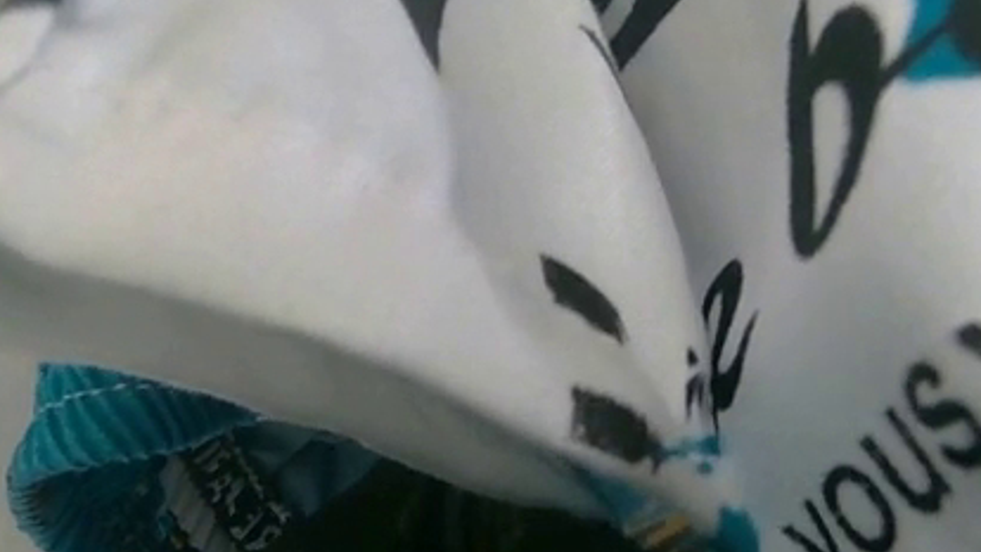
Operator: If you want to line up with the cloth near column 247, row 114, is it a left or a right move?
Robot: left
